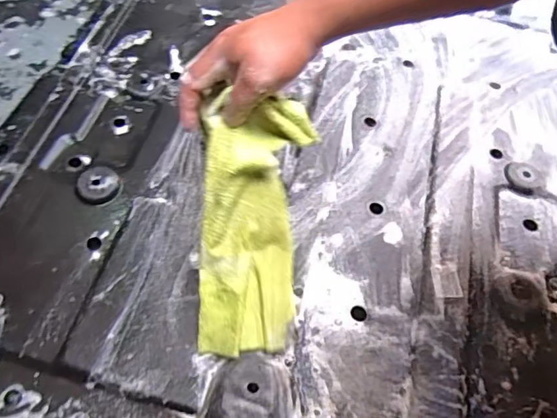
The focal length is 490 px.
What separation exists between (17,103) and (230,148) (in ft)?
1.53

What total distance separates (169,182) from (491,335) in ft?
1.39

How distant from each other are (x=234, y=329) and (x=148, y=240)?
0.16 meters

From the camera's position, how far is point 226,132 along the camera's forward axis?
1.556 feet

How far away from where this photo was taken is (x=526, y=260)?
622 mm

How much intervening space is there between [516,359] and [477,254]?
125 mm

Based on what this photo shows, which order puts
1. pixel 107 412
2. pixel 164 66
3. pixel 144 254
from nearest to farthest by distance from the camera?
1. pixel 107 412
2. pixel 144 254
3. pixel 164 66

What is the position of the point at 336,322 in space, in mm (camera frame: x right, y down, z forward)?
(64, 126, 549)

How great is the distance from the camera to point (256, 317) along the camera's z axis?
504mm

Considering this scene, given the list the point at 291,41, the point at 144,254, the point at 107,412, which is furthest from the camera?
the point at 144,254

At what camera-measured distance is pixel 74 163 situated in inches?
25.27

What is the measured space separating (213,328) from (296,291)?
108 millimetres

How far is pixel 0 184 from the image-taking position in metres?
0.61

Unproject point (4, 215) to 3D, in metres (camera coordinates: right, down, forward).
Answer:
(-0.339, 0.009, 0.588)

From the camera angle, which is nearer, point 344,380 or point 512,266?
point 344,380

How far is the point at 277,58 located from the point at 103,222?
0.31m

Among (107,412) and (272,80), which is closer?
(272,80)

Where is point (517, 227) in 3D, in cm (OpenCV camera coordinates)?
(30.6, 2.3, 64.9)

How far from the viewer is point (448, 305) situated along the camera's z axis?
1.854 ft

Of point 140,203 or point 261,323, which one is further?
point 140,203

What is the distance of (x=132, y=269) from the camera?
0.56 meters

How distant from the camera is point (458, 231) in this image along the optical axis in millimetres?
624

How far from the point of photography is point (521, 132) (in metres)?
0.75
